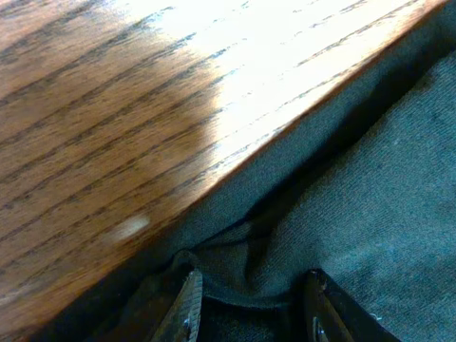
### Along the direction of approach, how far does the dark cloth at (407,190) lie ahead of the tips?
Estimated 2.4 centimetres.

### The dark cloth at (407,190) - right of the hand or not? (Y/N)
Y

